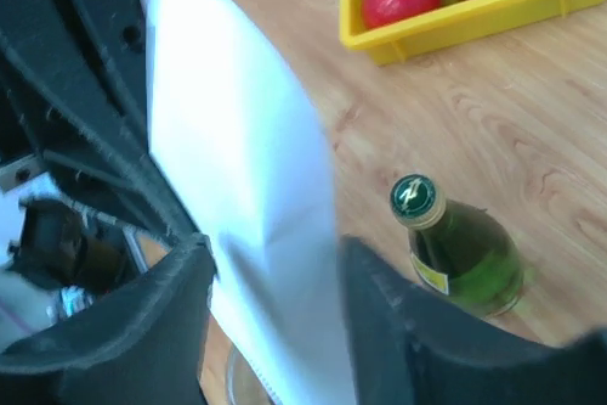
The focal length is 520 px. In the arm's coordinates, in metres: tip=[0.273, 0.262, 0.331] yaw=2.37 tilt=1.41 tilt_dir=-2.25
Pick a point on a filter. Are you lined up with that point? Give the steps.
Filter: pixel (245, 173)
Going straight down, the gripper lands at: (260, 246)
Offset right in the image ~ 0.014 m (measured parallel to the ground, though from here the point appears left of the landing spot)
Offset up in the image ~ 0.005 m
Image right, in the arm's axes = (cos(yaw), sin(yaw)) = (cos(2.37), sin(2.37)) = (-0.717, 0.697)
Image up, in the arm's axes = (-sin(yaw), cos(yaw)) = (-0.697, -0.717)
Move = offset right * image right + offset up * image up = 0.014 * (-0.717, 0.697) + 0.005 * (-0.697, -0.717) = (-0.014, 0.006) m
New position = tip + move = (0.273, 0.262) + (-0.014, 0.006) = (0.259, 0.268) m
Distance to move = sqrt((-0.014)**2 + 0.006**2) = 0.015 m
Lined up (within 0.02 m)? 0.015 < 0.02, so yes
